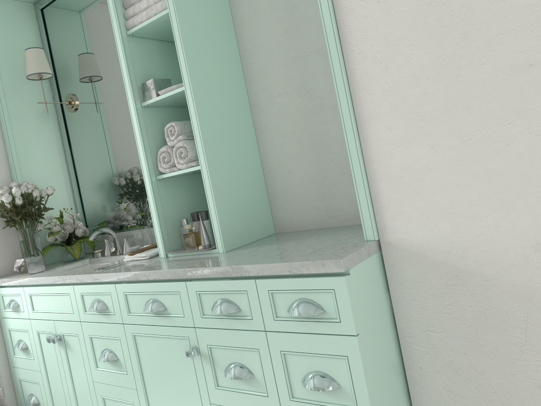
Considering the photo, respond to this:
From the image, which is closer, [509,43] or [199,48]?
[509,43]

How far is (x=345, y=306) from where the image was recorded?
1.63 m

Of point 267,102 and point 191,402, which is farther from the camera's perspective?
point 267,102

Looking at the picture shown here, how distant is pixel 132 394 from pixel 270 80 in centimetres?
182

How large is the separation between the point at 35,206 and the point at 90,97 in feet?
2.95

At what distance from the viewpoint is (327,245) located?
6.42 feet

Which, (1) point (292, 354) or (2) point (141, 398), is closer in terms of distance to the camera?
(1) point (292, 354)

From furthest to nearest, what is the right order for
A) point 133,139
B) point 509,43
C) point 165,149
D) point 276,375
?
point 133,139 > point 165,149 > point 276,375 > point 509,43

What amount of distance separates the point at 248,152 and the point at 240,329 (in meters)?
1.01

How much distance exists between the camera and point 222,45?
100 inches

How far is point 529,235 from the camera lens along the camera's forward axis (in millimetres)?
1539

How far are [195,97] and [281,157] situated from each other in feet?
1.90

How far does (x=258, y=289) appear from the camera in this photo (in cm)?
185

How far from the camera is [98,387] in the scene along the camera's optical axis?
2.65 meters

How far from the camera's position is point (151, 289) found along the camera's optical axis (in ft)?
7.38

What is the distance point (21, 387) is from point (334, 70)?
304 centimetres

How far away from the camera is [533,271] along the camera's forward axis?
1547 millimetres

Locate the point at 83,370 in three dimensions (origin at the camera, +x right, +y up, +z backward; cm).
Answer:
(-109, -109, -273)

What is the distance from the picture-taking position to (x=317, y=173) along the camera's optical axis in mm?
2466

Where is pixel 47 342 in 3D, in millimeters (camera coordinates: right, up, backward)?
(-1396, -1000, -2935)

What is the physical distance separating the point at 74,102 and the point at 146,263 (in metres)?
1.75

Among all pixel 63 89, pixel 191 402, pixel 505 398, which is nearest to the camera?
pixel 505 398

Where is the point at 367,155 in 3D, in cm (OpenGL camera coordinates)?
(38, 11, -183)
